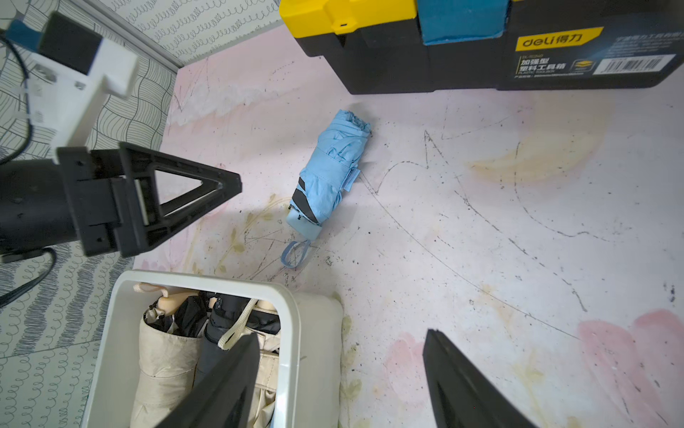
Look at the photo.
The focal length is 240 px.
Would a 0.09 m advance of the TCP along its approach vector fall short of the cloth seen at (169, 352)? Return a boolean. True
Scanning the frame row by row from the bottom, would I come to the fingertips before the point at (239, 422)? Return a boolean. False
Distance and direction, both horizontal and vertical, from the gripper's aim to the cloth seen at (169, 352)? Left 0.211 m / down 0.193 m
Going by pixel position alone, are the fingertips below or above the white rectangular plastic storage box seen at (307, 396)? Above
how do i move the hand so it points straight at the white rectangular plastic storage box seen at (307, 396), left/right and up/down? Left 0.029 m / down 0.145 m
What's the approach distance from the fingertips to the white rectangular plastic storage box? 0.058 m
